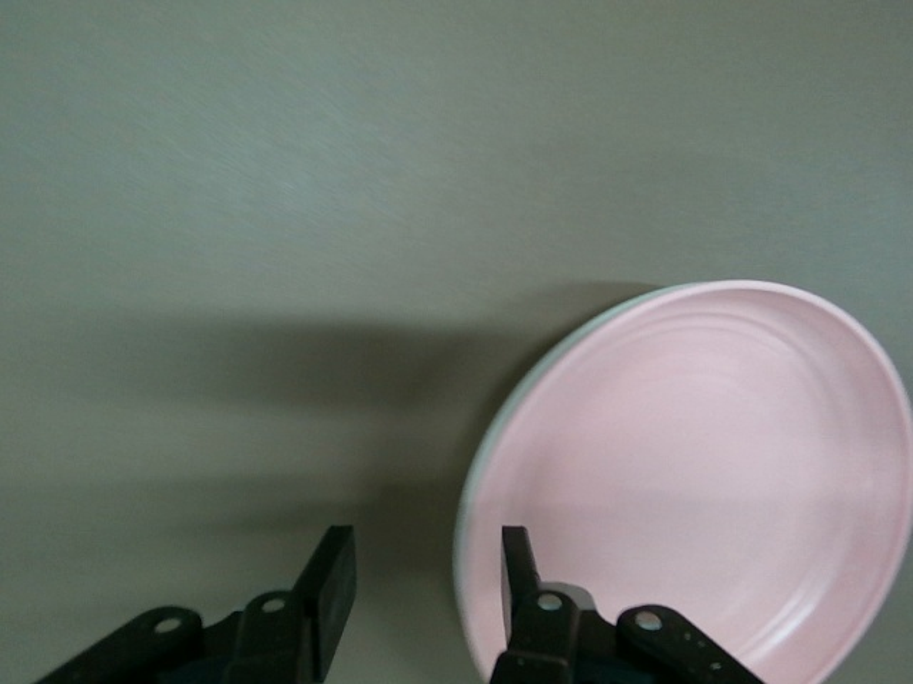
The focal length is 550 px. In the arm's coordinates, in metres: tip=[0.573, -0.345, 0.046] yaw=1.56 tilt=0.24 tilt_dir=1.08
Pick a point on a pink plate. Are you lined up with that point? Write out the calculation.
Pink plate: at (702, 459)
Spot straight below the gripper: (404, 481)
Offset right in the image: about 0.125 m
Offset up in the image: about -0.002 m
Image right, in the arm's axes = (cos(yaw), sin(yaw)) = (cos(1.56), sin(1.56)) = (0.011, 1.000)
Image up, in the arm's axes = (-sin(yaw), cos(yaw)) = (-1.000, 0.011)
Move = offset right * image right + offset up * image up = 0.125 * (0.011, 1.000) + (-0.002) * (-1.000, 0.011) = (0.003, 0.125) m
Target = tip + move = (0.573, -0.345) + (0.003, 0.125) = (0.576, -0.220) m
Length of the move = sqrt(0.003^2 + 0.125^2) = 0.125 m
Lined up (within 0.02 m)? 0.125 >= 0.02, so no
